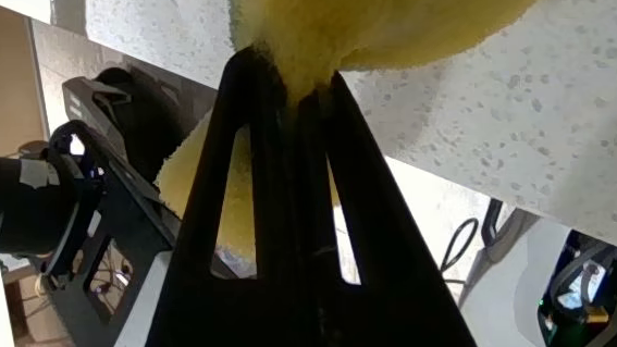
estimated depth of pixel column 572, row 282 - 1.05 m
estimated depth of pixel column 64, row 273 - 0.62 m
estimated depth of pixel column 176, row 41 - 0.41 m
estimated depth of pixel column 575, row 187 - 0.23 m
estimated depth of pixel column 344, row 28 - 0.12 m
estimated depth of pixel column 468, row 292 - 1.19 m
